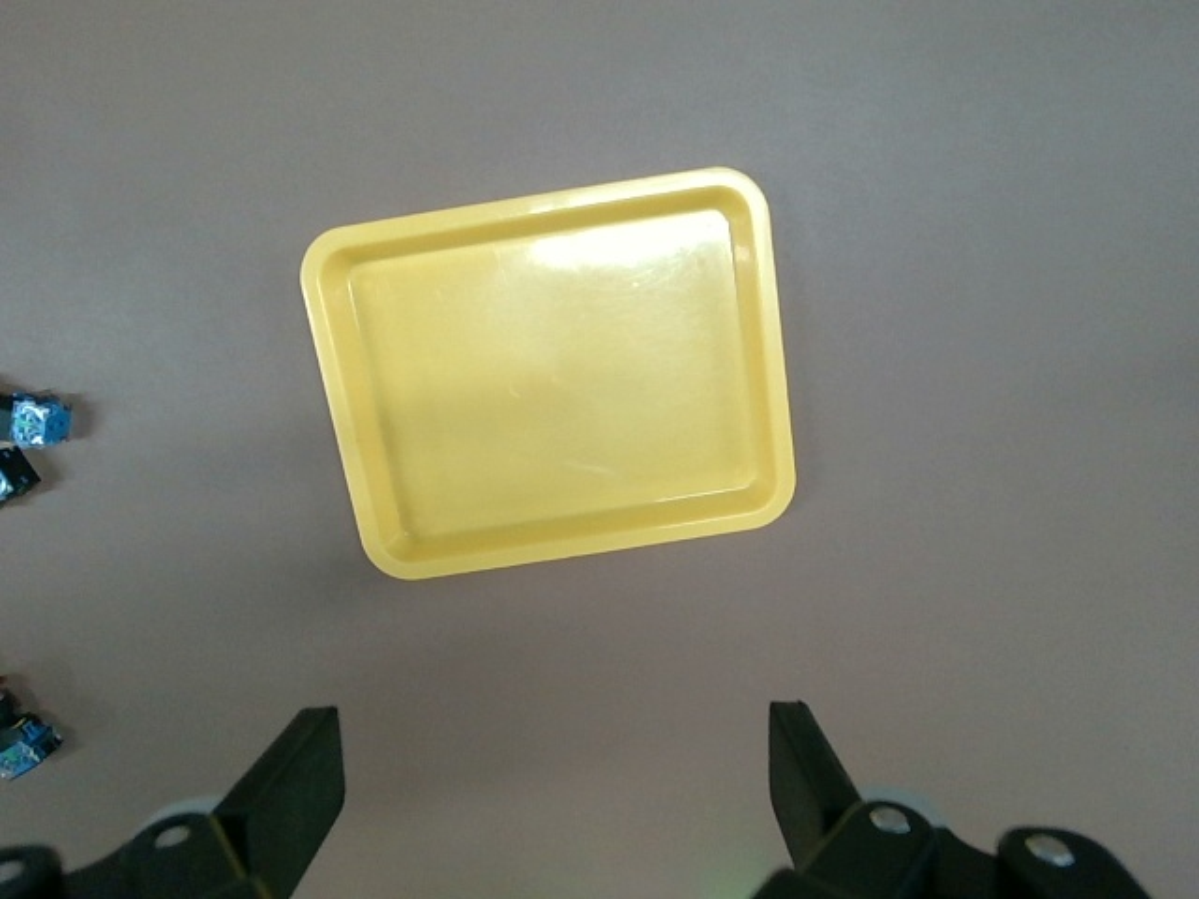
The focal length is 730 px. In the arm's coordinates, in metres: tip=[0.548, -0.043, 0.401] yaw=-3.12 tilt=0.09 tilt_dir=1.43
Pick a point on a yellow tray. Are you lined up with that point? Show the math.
Yellow tray: at (562, 394)
Going straight down, the gripper lands at: (591, 422)
Offset right in the picture ≈ -0.022 m
Offset up in the picture ≈ 0.021 m
Picture right, in the arm's axes = (cos(yaw), sin(yaw)) = (cos(-3.12), sin(-3.12)) = (-1.000, -0.022)
Picture up, in the arm's axes = (-sin(yaw), cos(yaw)) = (0.022, -1.000)
Move = offset right * picture right + offset up * picture up = -0.022 * (-1.000, -0.022) + 0.021 * (0.022, -1.000) = (0.022, -0.021) m
Target = tip + move = (0.548, -0.043) + (0.022, -0.021) = (0.570, -0.064) m
Length of the move = sqrt(0.022^2 + (-0.021)^2) = 0.030 m
Lined up (within 0.02 m)? 0.030 >= 0.02, so no
